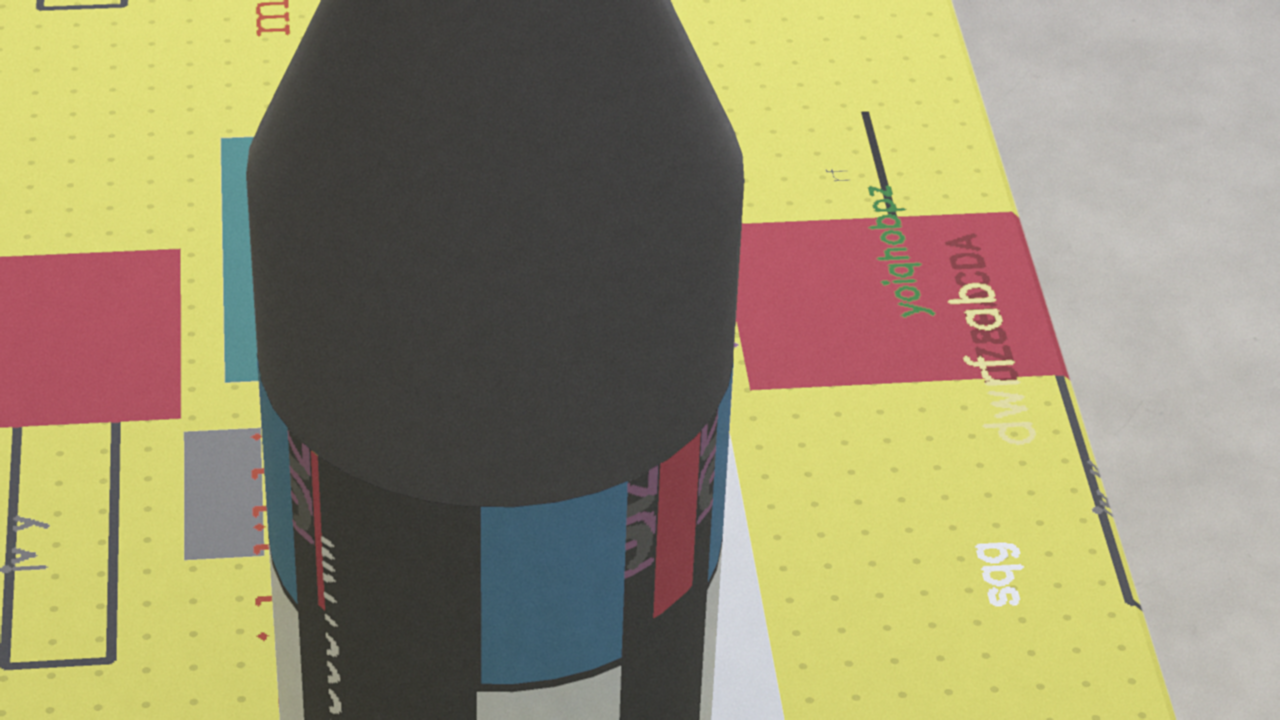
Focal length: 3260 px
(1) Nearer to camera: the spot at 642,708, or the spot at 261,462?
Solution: It looks like the spot at 642,708 is nearer.
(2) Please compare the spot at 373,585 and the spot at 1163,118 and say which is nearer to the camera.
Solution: It looks like the spot at 373,585 is nearer.
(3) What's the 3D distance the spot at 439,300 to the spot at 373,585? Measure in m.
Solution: roughly 0.062 m
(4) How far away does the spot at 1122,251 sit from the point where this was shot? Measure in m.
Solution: Estimated at 1.848 m.
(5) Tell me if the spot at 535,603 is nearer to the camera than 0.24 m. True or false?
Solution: false
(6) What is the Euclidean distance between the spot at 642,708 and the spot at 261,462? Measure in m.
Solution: Roughly 0.205 m.
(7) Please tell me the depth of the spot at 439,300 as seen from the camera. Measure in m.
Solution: 0.469 m, roughly.
